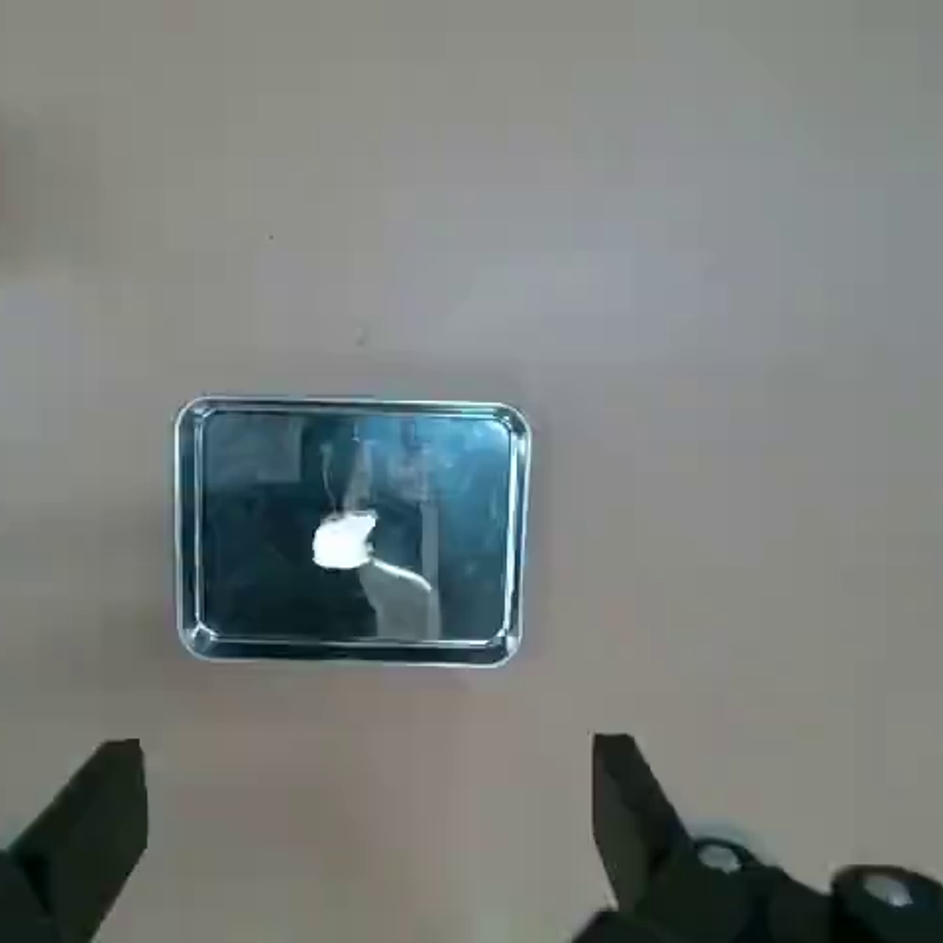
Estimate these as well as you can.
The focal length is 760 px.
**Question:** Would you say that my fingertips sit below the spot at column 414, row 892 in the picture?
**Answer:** No.

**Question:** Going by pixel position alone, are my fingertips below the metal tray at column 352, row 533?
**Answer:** Yes.

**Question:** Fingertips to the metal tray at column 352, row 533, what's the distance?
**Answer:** 436mm.

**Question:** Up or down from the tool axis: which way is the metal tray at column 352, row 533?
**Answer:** Down.

